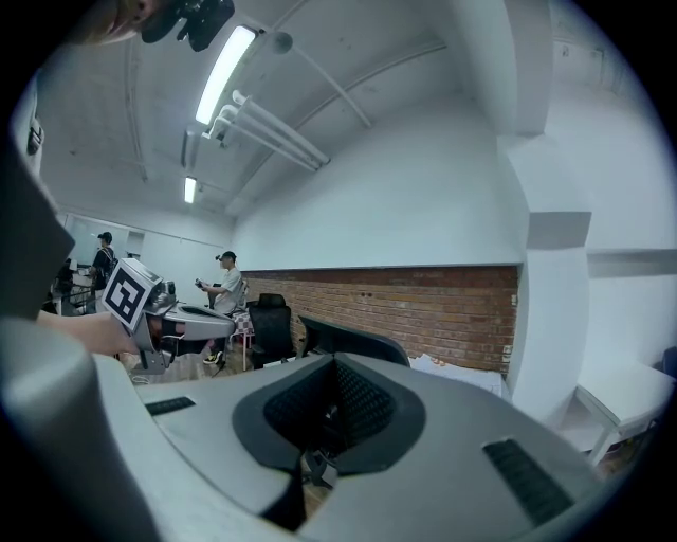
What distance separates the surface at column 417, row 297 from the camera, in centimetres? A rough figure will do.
Looks like 104 centimetres.
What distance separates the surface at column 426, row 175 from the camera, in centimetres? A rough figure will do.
Looks like 99 centimetres.
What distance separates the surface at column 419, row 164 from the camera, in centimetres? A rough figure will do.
Looks like 103 centimetres.
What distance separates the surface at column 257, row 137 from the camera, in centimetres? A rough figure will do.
Looks like 128 centimetres.
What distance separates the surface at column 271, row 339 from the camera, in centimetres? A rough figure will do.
Looks like 156 centimetres.
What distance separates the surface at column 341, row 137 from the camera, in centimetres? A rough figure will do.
Looks like 164 centimetres.
